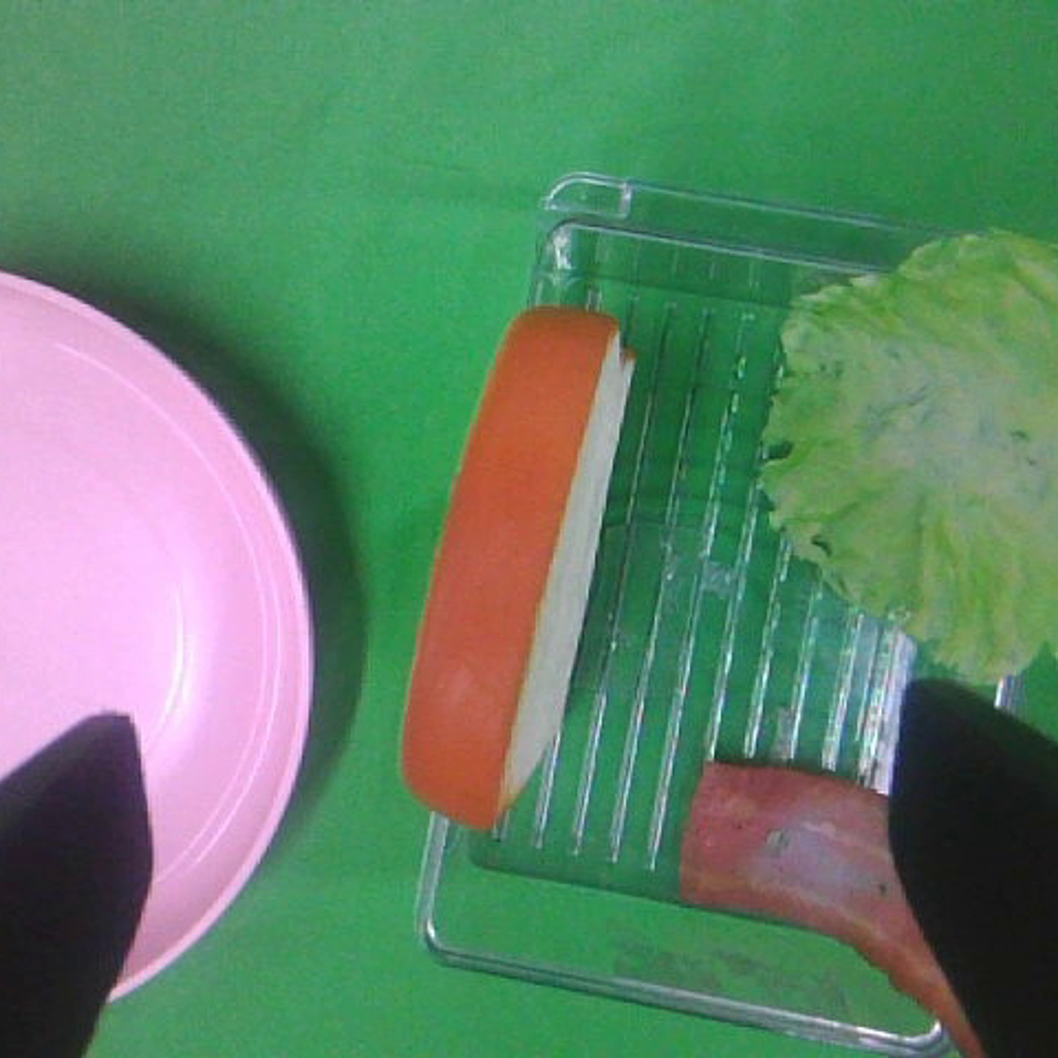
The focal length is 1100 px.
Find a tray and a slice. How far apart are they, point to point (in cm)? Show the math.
Tray: at (717, 651), depth ≈ 31.7 cm
Slice: at (497, 644), depth ≈ 18.8 cm
Offset across the image ≈ 6.6 cm
Depth offset = 31.7 - 18.8 = 12.9 cm
Straight-line distance = √(offset across the image² + depth offset²) = √(6.6² + 12.9²) = 14.5 cm
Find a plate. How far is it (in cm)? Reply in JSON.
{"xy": [42, 538], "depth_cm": 31.9}
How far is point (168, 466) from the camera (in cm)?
30.9
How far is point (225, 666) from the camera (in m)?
0.312
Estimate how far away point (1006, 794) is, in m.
0.096
